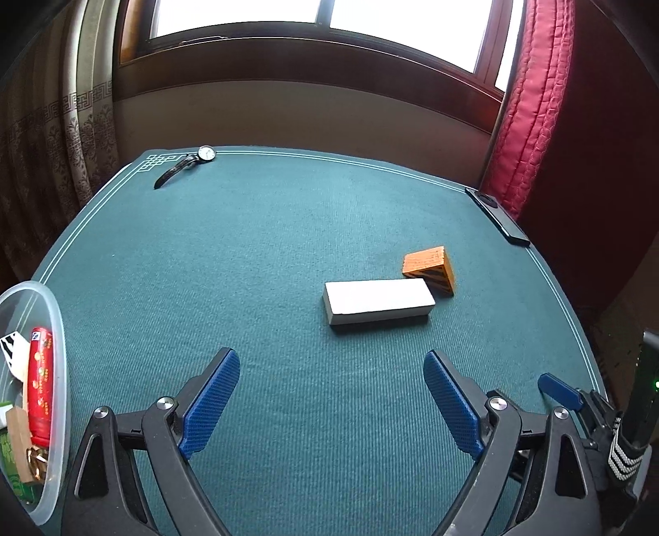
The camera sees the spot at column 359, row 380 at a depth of 16.2 cm.
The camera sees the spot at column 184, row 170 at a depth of 31.7 cm.
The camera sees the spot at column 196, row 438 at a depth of 6.2 cm.
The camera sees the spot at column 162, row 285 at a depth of 18.1 cm.
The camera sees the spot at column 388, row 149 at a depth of 57.4 cm.
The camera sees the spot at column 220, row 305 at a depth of 18.1 cm.
